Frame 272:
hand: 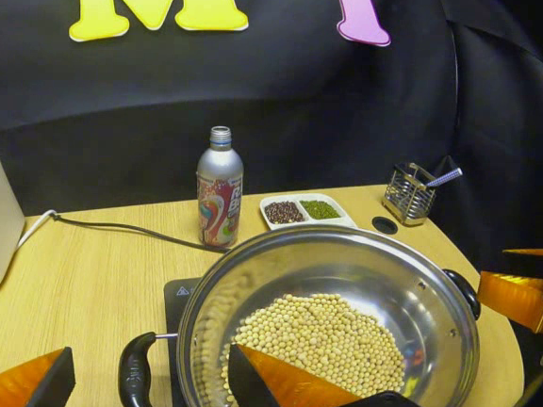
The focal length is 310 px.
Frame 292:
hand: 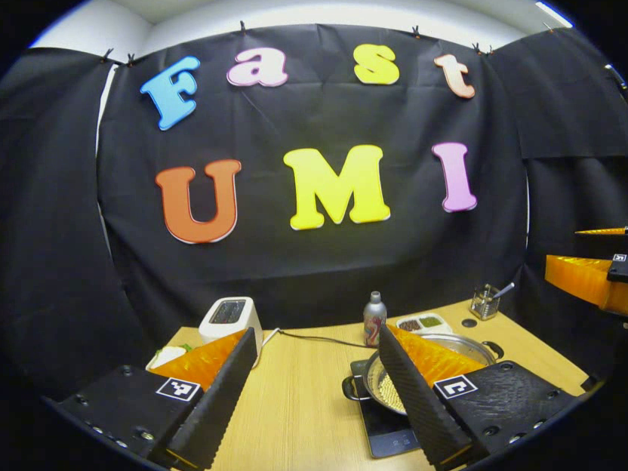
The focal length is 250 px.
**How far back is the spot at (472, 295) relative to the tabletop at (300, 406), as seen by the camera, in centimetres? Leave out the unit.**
37

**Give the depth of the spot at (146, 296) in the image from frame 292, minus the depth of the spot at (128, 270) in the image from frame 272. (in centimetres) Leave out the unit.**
38

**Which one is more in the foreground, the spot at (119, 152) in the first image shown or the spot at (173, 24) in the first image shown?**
spot at (173, 24) in the first image shown

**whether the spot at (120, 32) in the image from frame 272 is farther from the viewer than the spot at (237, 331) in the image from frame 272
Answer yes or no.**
yes

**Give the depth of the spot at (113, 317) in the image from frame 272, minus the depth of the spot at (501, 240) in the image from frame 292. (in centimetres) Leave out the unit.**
-42

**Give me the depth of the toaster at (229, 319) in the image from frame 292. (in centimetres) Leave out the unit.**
54

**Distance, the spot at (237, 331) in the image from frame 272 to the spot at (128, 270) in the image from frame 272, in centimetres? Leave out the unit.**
21

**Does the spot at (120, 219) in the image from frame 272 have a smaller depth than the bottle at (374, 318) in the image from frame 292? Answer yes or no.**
yes

